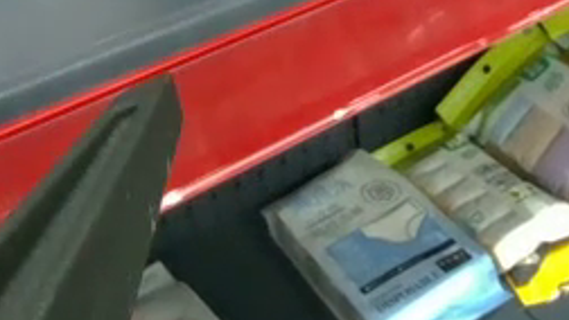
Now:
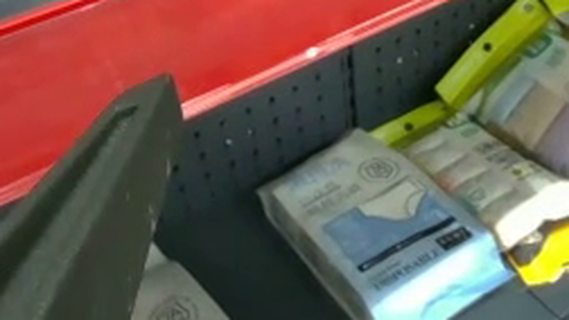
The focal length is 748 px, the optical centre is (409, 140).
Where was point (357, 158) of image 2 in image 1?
[359, 180]
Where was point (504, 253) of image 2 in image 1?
[502, 274]
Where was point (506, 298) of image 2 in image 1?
[504, 318]
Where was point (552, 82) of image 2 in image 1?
[549, 105]
